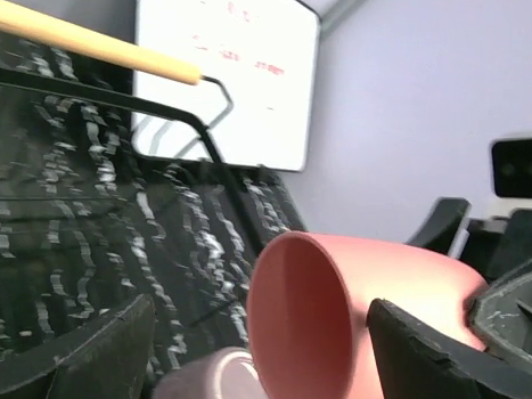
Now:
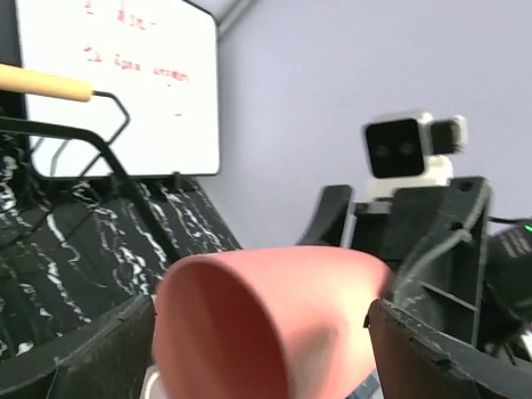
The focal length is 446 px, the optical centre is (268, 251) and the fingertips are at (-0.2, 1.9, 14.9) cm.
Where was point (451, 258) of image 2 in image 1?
out of view
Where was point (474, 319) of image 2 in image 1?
out of view
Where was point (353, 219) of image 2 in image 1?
[465, 234]
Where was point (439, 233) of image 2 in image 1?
out of view
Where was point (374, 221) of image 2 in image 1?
[487, 239]
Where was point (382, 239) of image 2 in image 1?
[491, 258]
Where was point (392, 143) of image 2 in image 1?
[520, 162]
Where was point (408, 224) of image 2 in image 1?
[521, 245]
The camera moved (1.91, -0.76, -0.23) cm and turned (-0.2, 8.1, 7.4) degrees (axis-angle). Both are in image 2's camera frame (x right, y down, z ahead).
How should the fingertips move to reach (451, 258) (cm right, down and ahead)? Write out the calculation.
In image 1: out of view, so can't triangulate
Depth ≈ 24.5 cm
Right of the camera = (x − centre x) × depth ÷ focal length = (451 − 268) × 24.5 ÷ 446 = 10.1 cm
Down from the camera = (y − centre y) × depth ÷ focal length = (258 − 251) × 24.5 ÷ 446 = 0.4 cm
From the fingertips = (right, down, depth) − fingertips = (10.1, 0.4, 24.5) − (-0.2, 1.9, 14.9) = (10.3, -1.5, 9.6) cm
Between the fingers? no
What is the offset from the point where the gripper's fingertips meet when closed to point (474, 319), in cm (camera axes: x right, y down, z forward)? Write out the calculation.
In image 1: out of view, so can't triangulate
Depth ≈ 23.2 cm
Right of the camera = (x − centre x) × depth ÷ focal length = (474 − 268) × 23.2 ÷ 446 = 10.7 cm
Down from the camera = (y − centre y) × depth ÷ focal length = (319 − 251) × 23.2 ÷ 446 = 3.5 cm
From the fingertips = (right, down, depth) − fingertips = (10.7, 3.5, 23.2) − (-0.2, 1.9, 14.9) = (10.9, 1.6, 8.3) cm
Between the fingers? no
